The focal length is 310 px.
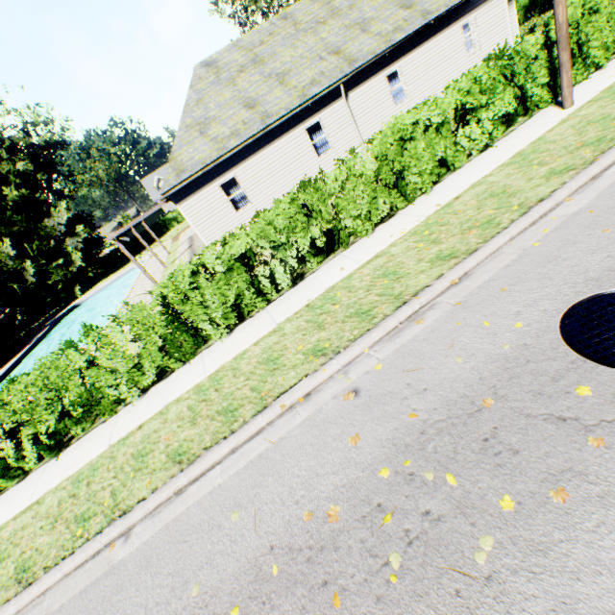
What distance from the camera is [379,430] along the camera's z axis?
348 centimetres

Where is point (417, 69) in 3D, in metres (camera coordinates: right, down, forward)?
(5.67, -12.27, 15.86)

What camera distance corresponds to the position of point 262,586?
2.85 metres

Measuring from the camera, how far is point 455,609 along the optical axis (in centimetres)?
213

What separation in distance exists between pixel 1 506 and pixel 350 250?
9.15 m

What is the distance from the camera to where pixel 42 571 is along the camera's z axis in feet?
14.0

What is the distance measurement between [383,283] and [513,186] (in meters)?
3.18

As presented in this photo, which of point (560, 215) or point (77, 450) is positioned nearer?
point (560, 215)

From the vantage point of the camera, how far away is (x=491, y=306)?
4.05 metres

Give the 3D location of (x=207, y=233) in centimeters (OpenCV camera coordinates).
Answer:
(-490, -363, 1500)

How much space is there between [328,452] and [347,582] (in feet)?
3.95

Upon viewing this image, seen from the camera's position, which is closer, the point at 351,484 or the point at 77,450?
the point at 351,484

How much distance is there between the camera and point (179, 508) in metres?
4.06

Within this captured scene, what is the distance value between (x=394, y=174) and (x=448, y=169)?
2.03 metres

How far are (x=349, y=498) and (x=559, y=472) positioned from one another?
5.91 feet

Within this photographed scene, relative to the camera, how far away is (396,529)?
2.66 meters

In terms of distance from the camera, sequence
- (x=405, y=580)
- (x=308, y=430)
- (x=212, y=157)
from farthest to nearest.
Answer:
(x=212, y=157) → (x=308, y=430) → (x=405, y=580)

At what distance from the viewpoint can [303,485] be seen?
3.42 meters

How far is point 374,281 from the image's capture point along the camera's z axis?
576 cm

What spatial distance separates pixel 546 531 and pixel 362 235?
6301 millimetres

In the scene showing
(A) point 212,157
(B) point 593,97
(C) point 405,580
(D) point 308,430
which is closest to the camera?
(C) point 405,580

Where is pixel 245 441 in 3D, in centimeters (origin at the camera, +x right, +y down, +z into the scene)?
(-89, 192, 440)

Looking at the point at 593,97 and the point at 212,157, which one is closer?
the point at 593,97
